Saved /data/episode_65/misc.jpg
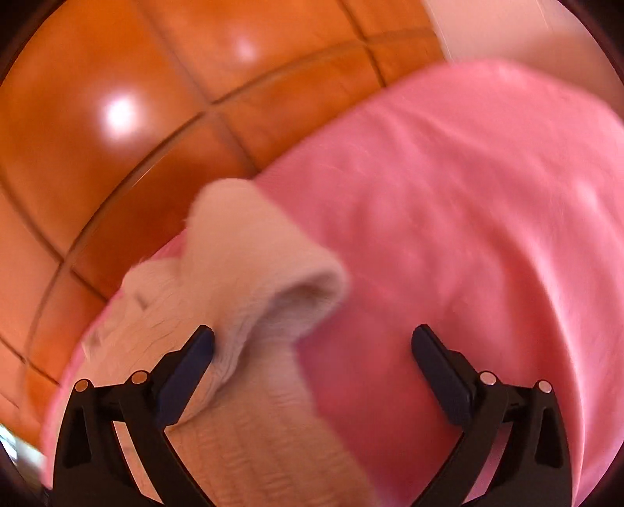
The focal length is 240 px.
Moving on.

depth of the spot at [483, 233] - 124 millimeters
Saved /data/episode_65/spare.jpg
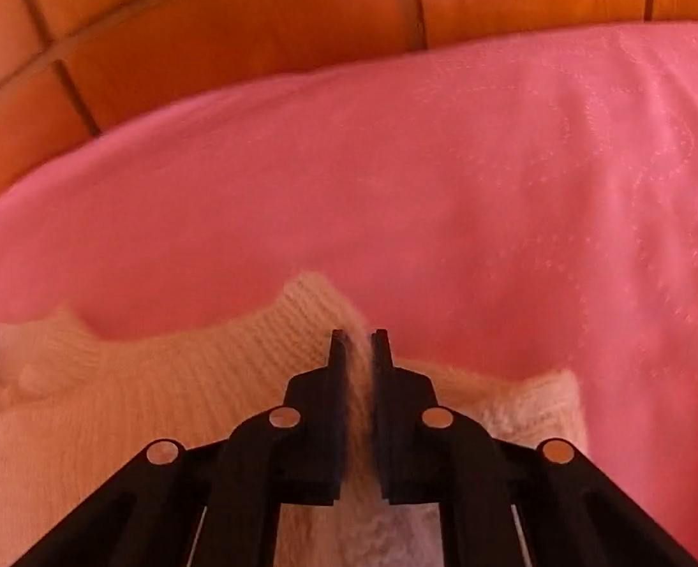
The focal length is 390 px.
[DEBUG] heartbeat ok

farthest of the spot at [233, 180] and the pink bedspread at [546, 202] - the spot at [233, 180]
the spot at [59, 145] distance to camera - 373 millimeters
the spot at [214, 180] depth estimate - 275 millimeters
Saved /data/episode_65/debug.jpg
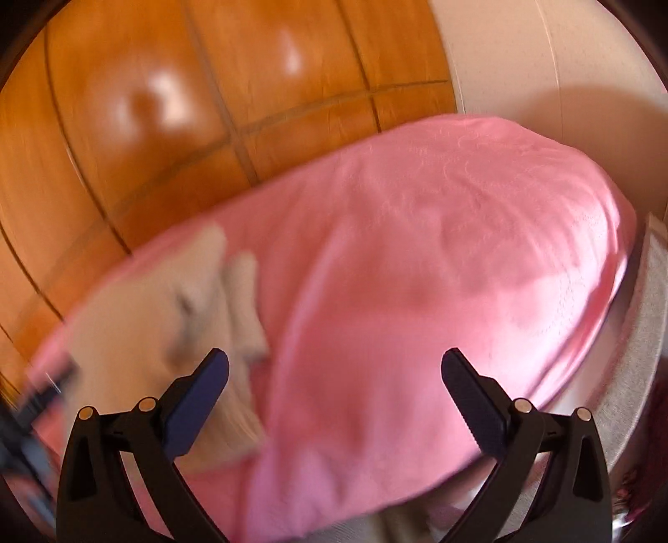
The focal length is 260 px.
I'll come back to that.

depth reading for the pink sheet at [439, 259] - 224 millimeters
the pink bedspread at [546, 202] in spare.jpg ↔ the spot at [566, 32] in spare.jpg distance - 295 millimeters
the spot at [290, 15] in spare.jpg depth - 333 millimeters
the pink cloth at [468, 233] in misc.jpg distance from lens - 130 millimeters
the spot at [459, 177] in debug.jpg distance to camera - 327 millimeters
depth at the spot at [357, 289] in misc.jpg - 145 millimeters
